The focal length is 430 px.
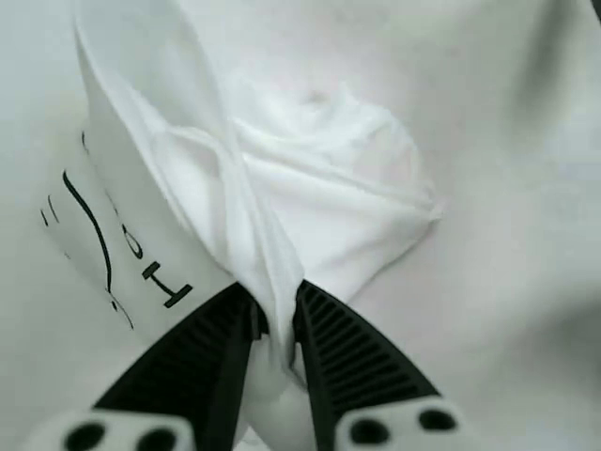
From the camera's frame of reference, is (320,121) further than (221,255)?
Yes

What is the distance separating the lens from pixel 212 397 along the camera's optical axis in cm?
9.5

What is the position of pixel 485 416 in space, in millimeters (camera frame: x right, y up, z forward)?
(110, -110, 241)

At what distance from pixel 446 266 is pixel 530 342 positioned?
63mm

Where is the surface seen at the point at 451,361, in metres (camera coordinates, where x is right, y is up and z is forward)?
(0.087, -0.076, 0.232)

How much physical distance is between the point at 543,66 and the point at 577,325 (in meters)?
0.132

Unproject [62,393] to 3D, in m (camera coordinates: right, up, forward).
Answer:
(-0.136, -0.103, 0.256)

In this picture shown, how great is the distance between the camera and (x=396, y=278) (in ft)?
0.736

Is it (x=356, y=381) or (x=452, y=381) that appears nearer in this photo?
(x=356, y=381)

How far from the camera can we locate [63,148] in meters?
0.208

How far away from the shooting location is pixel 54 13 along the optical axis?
189 mm

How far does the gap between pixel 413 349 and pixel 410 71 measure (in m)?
0.142

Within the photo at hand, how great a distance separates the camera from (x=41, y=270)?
0.229 meters

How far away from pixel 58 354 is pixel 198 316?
0.170 m

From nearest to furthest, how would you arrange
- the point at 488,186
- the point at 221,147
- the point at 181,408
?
the point at 181,408
the point at 221,147
the point at 488,186

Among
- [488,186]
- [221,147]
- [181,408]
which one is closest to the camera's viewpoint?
[181,408]

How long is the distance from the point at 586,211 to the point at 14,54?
0.902 ft

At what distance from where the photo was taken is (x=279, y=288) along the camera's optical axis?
0.141 m

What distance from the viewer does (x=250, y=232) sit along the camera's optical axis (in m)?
0.144

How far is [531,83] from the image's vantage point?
18.6 centimetres

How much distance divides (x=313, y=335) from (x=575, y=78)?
16.3 cm

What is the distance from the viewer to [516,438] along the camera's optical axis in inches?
9.62

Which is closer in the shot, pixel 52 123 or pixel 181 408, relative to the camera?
pixel 181 408
